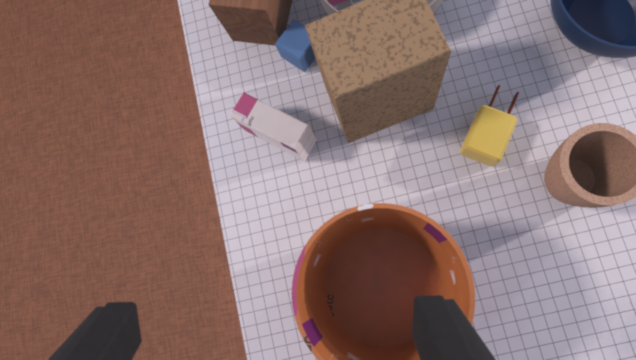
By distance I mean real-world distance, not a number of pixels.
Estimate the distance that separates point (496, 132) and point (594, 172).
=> around 0.07 metres
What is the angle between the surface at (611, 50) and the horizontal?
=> around 84 deg
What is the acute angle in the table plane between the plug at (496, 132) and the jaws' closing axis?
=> around 64 deg
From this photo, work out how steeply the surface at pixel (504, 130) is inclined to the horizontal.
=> around 1 deg
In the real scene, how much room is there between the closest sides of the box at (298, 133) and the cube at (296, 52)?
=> around 0.04 metres
